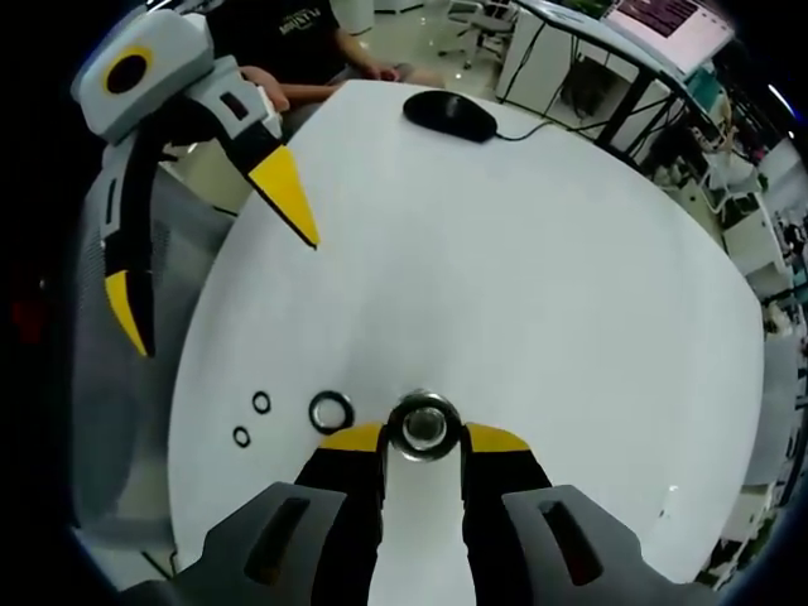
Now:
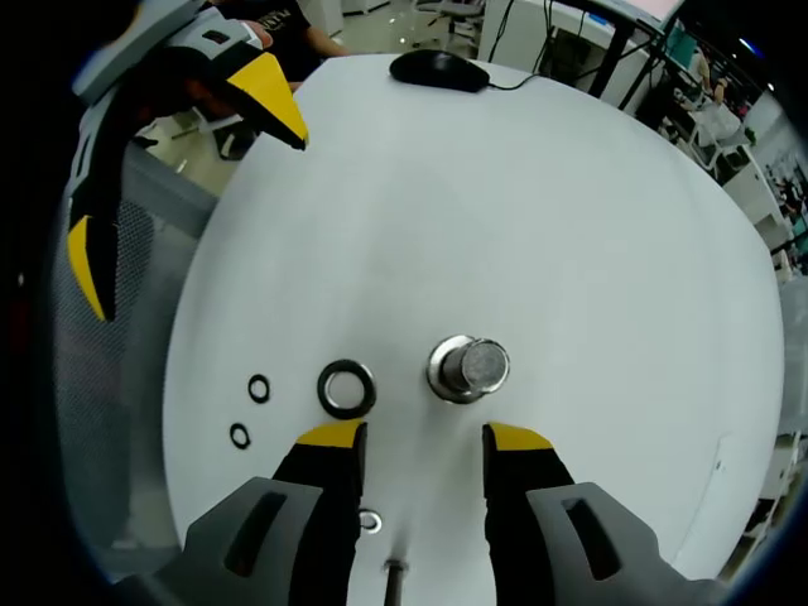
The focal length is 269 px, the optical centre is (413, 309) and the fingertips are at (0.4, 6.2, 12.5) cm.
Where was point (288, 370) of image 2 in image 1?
[288, 390]
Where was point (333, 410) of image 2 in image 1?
[320, 428]
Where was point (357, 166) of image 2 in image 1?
[359, 219]
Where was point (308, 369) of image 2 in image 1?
[304, 392]
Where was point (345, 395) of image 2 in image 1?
[330, 417]
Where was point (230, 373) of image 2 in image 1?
[237, 386]
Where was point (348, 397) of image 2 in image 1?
[332, 419]
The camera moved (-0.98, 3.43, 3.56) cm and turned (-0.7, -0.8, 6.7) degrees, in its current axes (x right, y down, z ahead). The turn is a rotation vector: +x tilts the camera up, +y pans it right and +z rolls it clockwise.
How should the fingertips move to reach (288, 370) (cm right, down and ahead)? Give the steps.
In image 1: (288, 390)
Lens distortion: too large to triangulate
Depth ~ 14.7 cm
Right of the camera ~ -7.5 cm
Down from the camera ~ 3.7 cm
From the fingertips = (right, down, depth) - fingertips = (-7.5, 3.7, 14.7) - (0.4, 6.2, 12.5) = (-7.9, -2.5, 2.2) cm
Would closing now pinch that exact spot? no
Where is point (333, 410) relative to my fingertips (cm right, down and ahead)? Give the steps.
In image 1: (320, 428)
Lens distortion: too large to triangulate
Depth ~ 14.0 cm
Right of the camera ~ -4.5 cm
Down from the camera ~ 5.8 cm
From the fingertips = (right, down, depth) - fingertips = (-4.5, 5.8, 14.0) - (0.4, 6.2, 12.5) = (-4.9, -0.4, 1.5) cm
Would closing now pinch that exact spot? maybe
